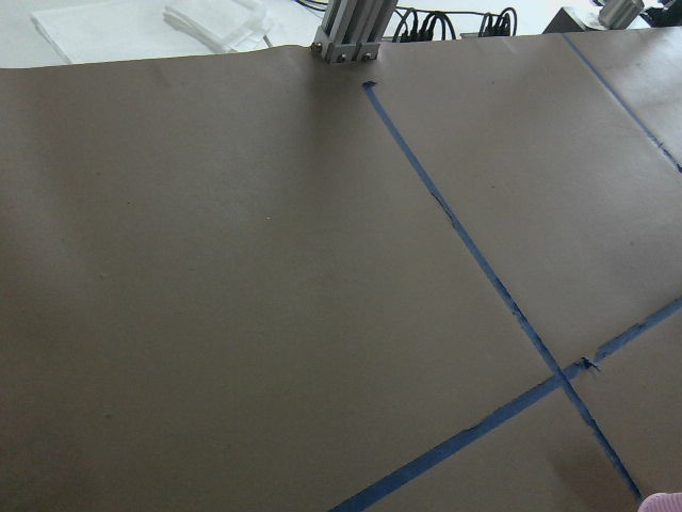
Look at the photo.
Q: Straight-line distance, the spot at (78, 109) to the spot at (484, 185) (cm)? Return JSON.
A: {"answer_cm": 37.4}
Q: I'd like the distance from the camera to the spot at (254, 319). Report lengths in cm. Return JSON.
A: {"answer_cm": 35.1}
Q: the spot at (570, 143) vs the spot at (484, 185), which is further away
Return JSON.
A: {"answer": "spot at (570, 143)"}
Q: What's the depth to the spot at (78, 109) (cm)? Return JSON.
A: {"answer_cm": 39.1}
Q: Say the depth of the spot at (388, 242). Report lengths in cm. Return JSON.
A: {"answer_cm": 42.6}
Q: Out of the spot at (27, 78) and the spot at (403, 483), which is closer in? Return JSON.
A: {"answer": "spot at (403, 483)"}
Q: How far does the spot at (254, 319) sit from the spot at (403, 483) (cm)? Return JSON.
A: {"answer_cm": 14.9}
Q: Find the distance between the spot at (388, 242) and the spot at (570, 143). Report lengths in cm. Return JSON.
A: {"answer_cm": 31.5}
